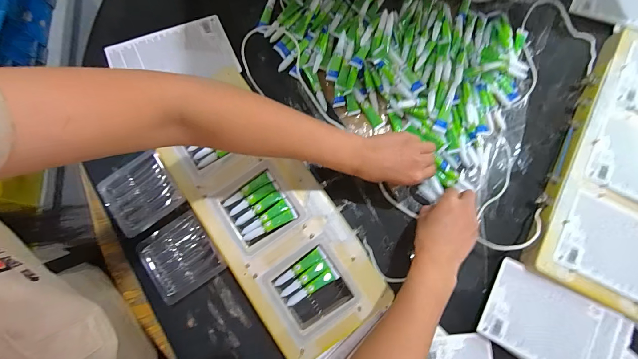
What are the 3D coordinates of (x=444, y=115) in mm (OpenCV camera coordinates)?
(194, -99, 472)

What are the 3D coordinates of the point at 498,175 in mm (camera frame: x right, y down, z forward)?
(287, -6, 486)

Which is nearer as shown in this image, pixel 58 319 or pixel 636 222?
pixel 58 319

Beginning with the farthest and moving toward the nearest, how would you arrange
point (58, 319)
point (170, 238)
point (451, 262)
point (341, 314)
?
point (170, 238), point (341, 314), point (451, 262), point (58, 319)

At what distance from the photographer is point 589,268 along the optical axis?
0.423 metres

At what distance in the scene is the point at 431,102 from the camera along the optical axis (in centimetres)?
46.9

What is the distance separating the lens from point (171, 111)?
274 mm

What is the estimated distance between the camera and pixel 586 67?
515 mm

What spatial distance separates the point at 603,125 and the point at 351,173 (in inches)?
15.64

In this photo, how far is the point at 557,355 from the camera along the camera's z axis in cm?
41.9

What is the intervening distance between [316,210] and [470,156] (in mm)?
258

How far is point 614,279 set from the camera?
16.53 inches

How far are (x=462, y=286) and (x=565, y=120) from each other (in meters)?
0.323

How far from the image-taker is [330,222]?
438 millimetres

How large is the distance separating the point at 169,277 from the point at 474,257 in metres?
0.461

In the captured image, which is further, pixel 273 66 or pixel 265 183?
pixel 273 66

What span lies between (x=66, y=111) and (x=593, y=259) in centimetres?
61.8

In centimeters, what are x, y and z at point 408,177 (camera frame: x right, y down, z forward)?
(11.7, -0.3, 39.9)

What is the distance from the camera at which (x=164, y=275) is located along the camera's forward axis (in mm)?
454

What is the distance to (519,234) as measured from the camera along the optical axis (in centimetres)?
47.0

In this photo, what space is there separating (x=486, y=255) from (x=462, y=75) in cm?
28.0

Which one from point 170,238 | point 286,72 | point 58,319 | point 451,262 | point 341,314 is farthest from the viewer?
point 286,72
